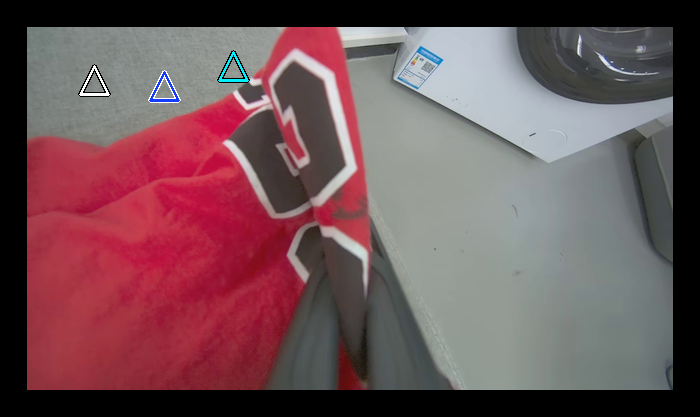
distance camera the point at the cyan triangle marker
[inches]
The point at the cyan triangle marker sits 6.0 in from the camera.
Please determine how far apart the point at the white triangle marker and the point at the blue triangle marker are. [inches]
Measured in 3D, the distance from the point at the white triangle marker to the point at the blue triangle marker is 1.2 in.
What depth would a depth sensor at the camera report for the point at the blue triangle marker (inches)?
The point at the blue triangle marker has a depth from the camera of 5.1 in.
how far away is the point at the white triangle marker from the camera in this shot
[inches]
The point at the white triangle marker sits 4.6 in from the camera.
